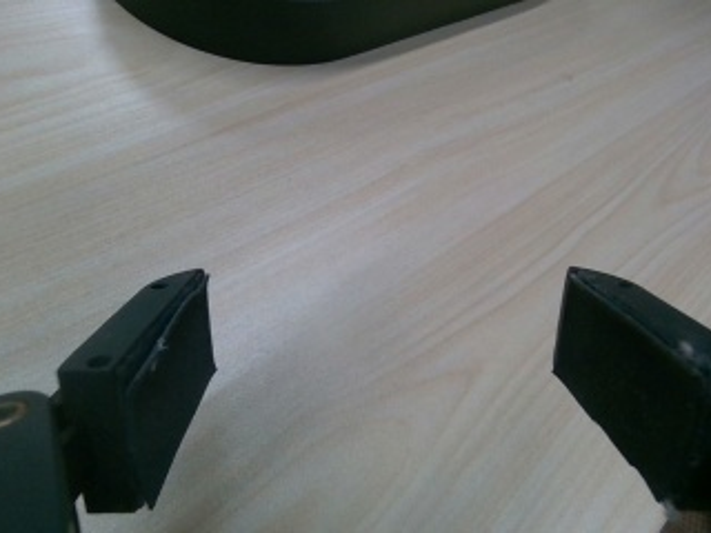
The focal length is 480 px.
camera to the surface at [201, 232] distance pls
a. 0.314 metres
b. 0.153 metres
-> b. 0.153 metres
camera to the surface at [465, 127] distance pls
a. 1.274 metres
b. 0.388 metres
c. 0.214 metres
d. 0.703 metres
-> c. 0.214 metres
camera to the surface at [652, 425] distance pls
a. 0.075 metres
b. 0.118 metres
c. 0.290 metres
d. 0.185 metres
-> a. 0.075 metres
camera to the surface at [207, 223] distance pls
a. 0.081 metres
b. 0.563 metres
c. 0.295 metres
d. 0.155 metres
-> d. 0.155 metres
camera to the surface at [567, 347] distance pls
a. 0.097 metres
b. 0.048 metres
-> a. 0.097 metres
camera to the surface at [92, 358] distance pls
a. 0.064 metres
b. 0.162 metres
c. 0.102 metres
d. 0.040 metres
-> a. 0.064 metres
